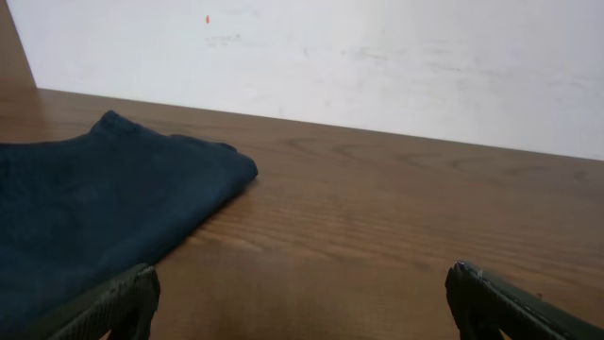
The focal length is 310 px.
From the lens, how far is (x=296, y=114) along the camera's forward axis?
613 millimetres

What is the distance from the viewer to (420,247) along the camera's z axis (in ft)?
1.146

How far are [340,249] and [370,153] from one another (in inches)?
9.57

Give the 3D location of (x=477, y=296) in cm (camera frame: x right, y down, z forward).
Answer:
(4.6, 3.3, 8.0)

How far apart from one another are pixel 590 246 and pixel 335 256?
33.7 centimetres

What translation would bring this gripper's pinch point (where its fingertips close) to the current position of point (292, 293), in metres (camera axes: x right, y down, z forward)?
(-0.010, 0.078, 0.184)

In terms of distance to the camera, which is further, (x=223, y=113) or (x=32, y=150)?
(x=223, y=113)

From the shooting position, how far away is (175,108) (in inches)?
23.78

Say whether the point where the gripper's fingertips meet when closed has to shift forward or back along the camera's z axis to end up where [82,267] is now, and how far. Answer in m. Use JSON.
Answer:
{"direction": "forward", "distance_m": 0.137}

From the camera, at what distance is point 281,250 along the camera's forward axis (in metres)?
0.321

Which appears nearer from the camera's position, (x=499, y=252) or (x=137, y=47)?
(x=499, y=252)

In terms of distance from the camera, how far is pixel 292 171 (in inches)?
17.92

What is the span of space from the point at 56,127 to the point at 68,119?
0.031 m

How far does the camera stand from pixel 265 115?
0.616m

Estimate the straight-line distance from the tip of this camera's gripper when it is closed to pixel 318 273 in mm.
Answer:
218

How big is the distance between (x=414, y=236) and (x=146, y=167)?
1.071 ft

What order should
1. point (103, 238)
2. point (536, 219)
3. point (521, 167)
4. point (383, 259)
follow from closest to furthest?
point (103, 238) < point (383, 259) < point (536, 219) < point (521, 167)

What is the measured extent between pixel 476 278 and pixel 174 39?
616 mm

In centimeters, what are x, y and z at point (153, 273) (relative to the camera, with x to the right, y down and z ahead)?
(-4.6, 3.1, 9.3)

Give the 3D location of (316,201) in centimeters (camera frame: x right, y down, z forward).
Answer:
(1.7, 4.0, 39.9)

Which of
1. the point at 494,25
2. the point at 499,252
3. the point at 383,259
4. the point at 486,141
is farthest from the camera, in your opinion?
the point at 486,141

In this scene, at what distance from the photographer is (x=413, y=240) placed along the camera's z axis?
359mm

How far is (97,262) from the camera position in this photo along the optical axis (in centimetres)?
23.9

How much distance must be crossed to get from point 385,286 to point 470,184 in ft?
0.912

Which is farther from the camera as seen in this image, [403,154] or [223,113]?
[223,113]

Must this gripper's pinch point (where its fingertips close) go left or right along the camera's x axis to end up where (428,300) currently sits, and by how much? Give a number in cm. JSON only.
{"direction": "right", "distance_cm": 12.0}

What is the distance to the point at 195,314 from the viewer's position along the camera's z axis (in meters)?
0.251
